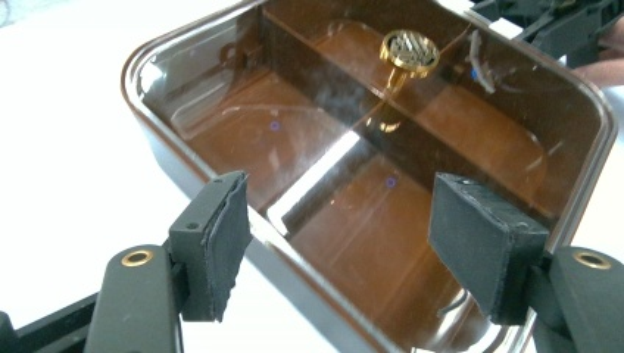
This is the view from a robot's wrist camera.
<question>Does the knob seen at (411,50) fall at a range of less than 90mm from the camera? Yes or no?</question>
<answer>no</answer>
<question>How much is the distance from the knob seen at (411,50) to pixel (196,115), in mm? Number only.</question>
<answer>161</answer>
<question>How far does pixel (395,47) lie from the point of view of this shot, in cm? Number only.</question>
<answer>17.9</answer>
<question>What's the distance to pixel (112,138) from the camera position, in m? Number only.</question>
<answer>0.229</answer>
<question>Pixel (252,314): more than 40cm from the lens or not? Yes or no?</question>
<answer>no</answer>
